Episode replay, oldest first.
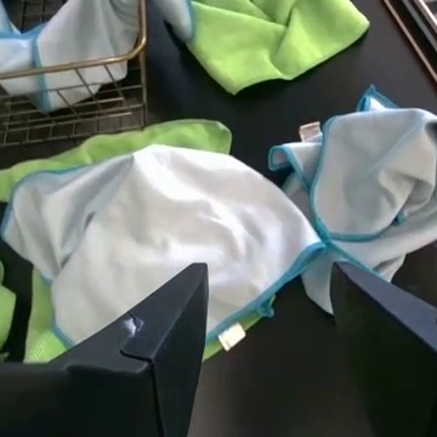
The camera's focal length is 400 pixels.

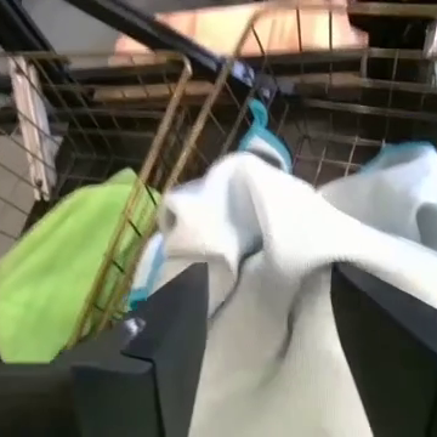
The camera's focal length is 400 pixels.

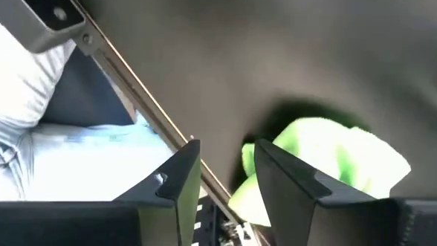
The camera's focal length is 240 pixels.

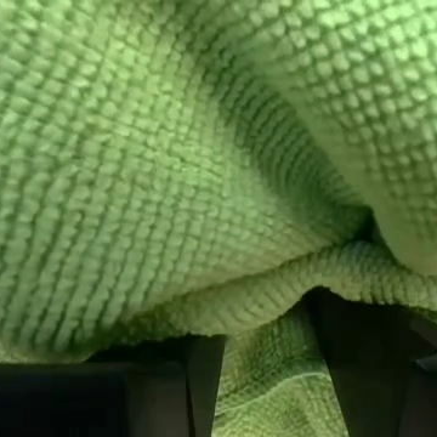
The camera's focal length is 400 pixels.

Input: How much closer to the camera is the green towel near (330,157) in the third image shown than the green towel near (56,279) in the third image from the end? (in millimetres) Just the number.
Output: 114
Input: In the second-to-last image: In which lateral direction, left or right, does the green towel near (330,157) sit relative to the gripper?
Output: right
